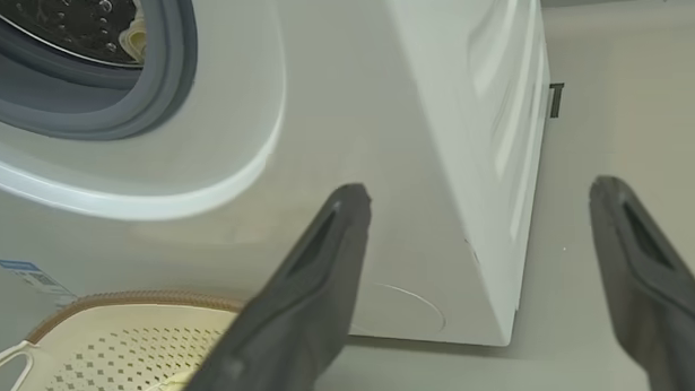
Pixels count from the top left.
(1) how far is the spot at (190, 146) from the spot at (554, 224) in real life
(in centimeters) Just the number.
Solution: 40.1
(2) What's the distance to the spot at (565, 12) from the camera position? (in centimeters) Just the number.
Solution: 90.4
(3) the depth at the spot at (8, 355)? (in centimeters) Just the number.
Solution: 61.3
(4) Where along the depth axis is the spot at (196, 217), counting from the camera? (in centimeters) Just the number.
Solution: 51.3
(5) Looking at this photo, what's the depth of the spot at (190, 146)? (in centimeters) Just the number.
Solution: 47.5
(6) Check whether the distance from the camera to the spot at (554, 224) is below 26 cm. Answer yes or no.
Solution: no
